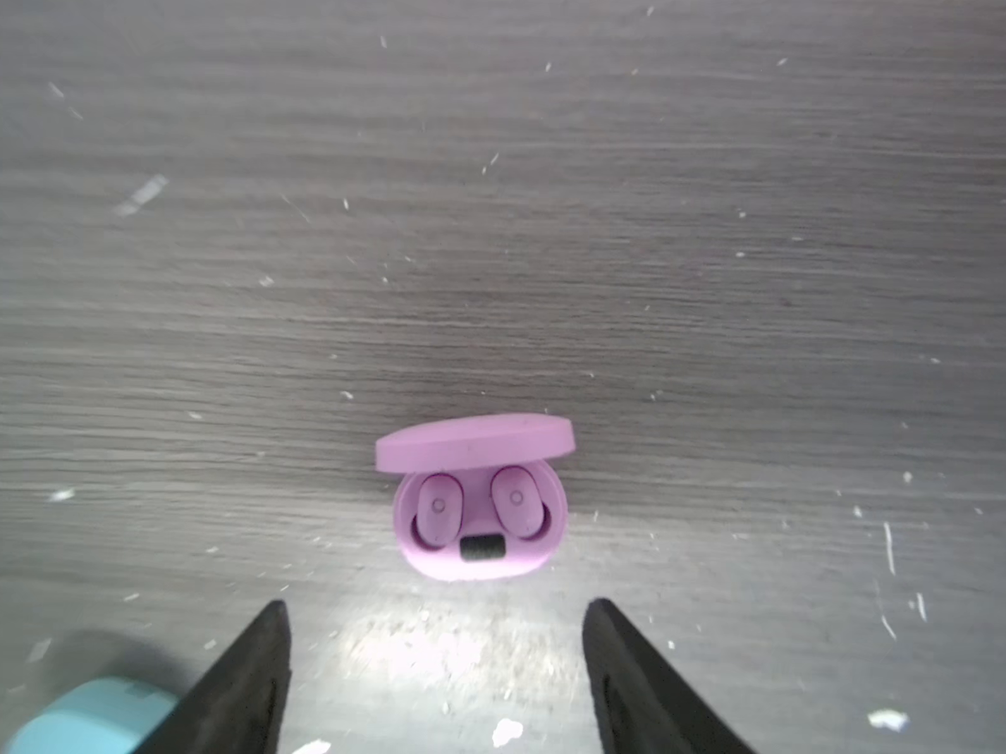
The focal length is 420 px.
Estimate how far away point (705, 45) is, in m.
0.163
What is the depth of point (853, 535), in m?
0.153
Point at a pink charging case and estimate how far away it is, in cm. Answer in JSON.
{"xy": [478, 514], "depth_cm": 13.8}
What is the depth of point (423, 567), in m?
0.139
